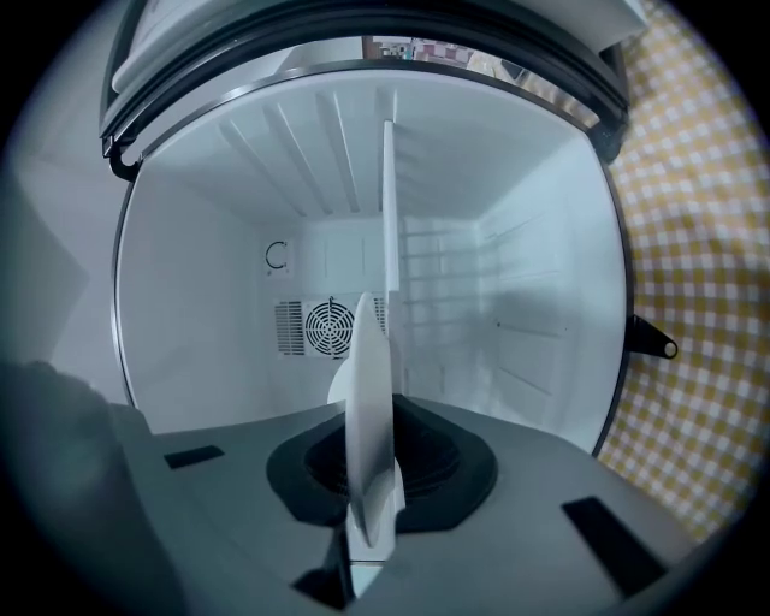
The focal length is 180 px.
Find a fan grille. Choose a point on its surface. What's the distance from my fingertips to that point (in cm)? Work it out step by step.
Where the fingertips would meet: at (373, 394), depth ~ 10.7 cm
Fan grille: at (330, 321), depth ~ 26.2 cm
Forward = object depth - fingertip depth = 26.2 - 10.7 = 15.5 cm
Right of the fingertips ~ -7.3 cm
Down from the fingertips ~ -3.3 cm
Straight-line distance = sqrt(forward**2 + right**2 + down**2) = sqrt(15.5**2 + (-7.3)**2 + (-3.3)**2) = 17.4 cm
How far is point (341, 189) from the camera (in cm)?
18.7
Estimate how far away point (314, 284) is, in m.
0.268
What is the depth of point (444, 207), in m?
0.232
